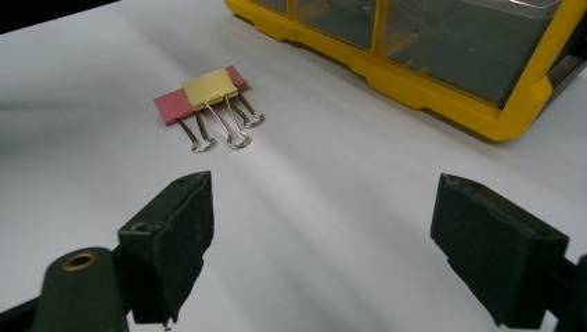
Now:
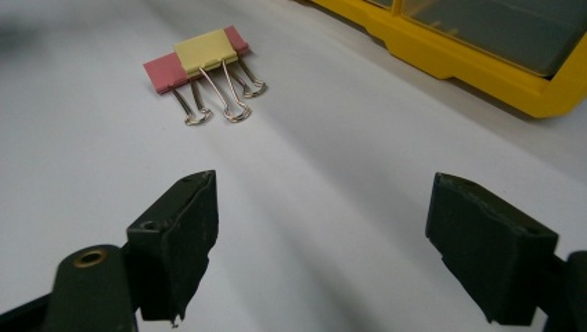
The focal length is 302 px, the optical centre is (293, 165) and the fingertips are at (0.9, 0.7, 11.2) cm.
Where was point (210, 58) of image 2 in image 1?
[214, 94]
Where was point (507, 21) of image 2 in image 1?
[465, 61]
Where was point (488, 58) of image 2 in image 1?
[452, 92]
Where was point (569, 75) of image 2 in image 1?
[516, 105]
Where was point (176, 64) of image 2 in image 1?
[183, 98]
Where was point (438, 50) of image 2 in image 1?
[411, 85]
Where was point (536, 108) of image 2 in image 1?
[494, 132]
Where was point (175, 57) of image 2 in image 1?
[182, 92]
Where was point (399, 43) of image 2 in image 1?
[378, 79]
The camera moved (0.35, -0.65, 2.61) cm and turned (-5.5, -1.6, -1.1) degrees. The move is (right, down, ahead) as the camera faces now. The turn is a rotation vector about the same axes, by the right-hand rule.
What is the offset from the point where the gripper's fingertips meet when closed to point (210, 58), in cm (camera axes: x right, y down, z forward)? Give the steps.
In image 1: (214, 94)
Lens distortion: small
With the camera's turn undone = (214, 94) rotated by (5.5, 1.6, 1.1) degrees = (223, 62)
Shift in x = 223 - 210 = 13 px
Pixels from centre = 223 - 293 = -70 px
Depth = (focal length · move right - pixels from centre · move ahead) / shift = (302 · 0.35 - (-70) · 2.61) / 13 = (105.7 - (-182.7)) / 13 = 288.4 / 13 = 22.2 cm
Right of the camera = (x - centre x) · depth / focal length = (210 - 293) · 22.2 / 302 = -6.1 cm
Down from the camera = (y - centre y) · depth / focal length = (58 - 165) · 22.2 / 302 = -7.9 cm
Offset = (right, down, depth) - fingertips = (-6.1, -7.9, 22.2) - (0.9, 0.7, 11.2) = (-7.0, -8.6, 11.0) cm
Between the fingers? no
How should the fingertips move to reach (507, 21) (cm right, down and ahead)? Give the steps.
In image 1: (465, 61)
Lens distortion: small
With the camera's turn undone = (465, 61) rotated by (5.5, 1.6, 1.1) degrees = (486, 29)
Shift in x = 486 - 507 = -21 px
Pixels from centre = 486 - 293 = 193 px
Depth = (focal length · move right - pixels from centre · move ahead) / shift = (302 · 0.35 - 193 · 2.61) / (-21) = (105.7 - 503.73) / (-21) = -398.03 / (-21) = 19.0 cm
Right of the camera ≈ 13.6 cm
Down from the camera ≈ -9.2 cm
Offset = (right, down, depth) - fingertips = (13.6, -9.2, 19.0) - (0.9, 0.7, 11.2) = (12.7, -9.9, 7.8) cm
Between the fingers? no
